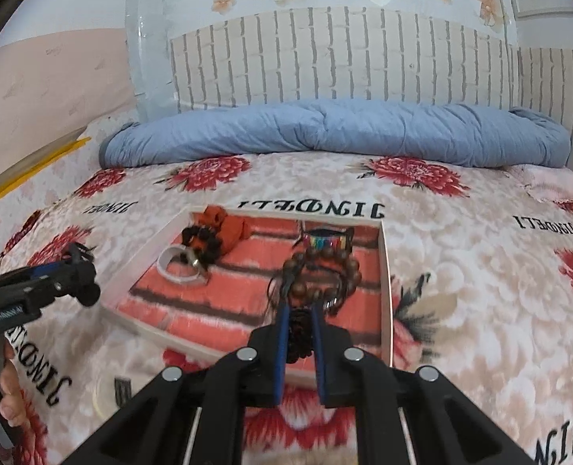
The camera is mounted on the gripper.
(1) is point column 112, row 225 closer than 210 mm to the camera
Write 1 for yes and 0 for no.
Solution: 0
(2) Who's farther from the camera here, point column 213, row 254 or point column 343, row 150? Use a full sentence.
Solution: Of point column 213, row 254 and point column 343, row 150, the camera is farther from point column 343, row 150.
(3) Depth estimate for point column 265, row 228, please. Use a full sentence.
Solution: Along the camera's viewing axis, point column 265, row 228 is 386 mm out.
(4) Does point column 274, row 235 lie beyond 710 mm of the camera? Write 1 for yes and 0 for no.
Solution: 0
